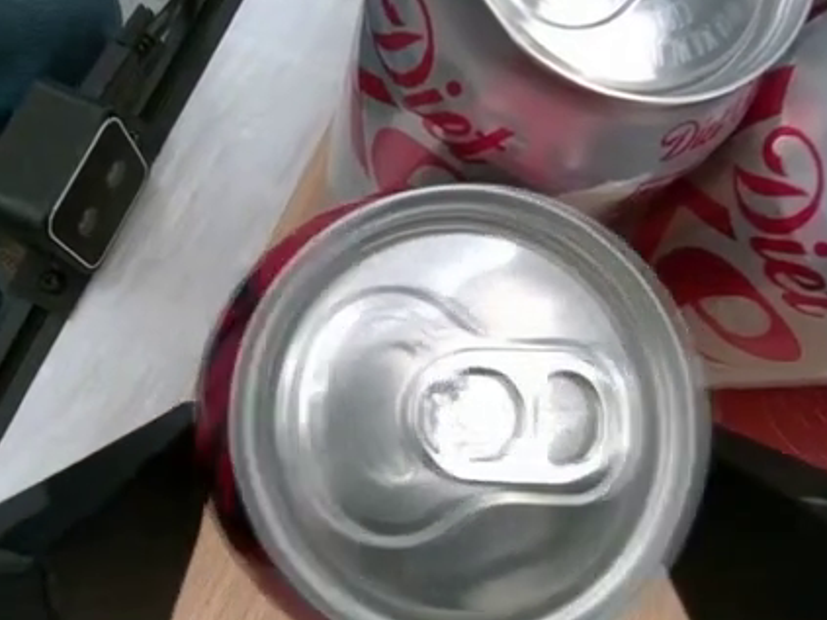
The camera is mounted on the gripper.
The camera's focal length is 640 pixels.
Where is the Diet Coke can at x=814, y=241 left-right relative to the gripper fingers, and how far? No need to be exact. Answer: 2 inches right
